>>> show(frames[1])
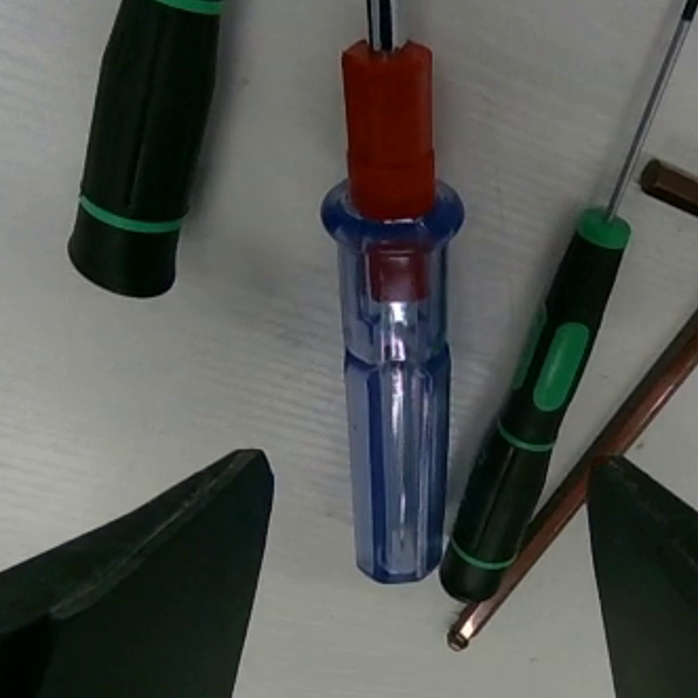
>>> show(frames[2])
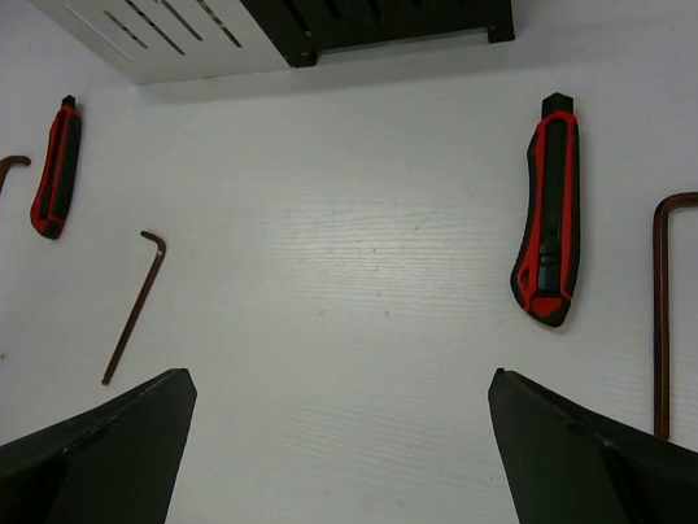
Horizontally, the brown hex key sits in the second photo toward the right.
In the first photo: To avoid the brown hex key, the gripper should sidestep left.
